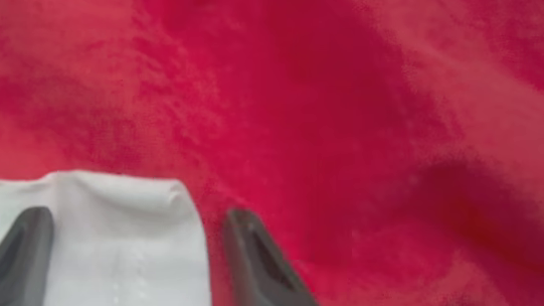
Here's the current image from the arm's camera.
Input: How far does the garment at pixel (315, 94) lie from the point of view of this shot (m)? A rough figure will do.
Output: 0.12 metres
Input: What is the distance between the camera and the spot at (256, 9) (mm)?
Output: 133 millimetres
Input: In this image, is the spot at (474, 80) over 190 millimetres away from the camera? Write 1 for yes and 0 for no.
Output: 0
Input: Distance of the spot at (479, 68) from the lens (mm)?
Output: 126 millimetres
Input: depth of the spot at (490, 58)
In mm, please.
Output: 132 millimetres
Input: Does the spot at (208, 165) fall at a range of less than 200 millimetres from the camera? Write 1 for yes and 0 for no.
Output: 1
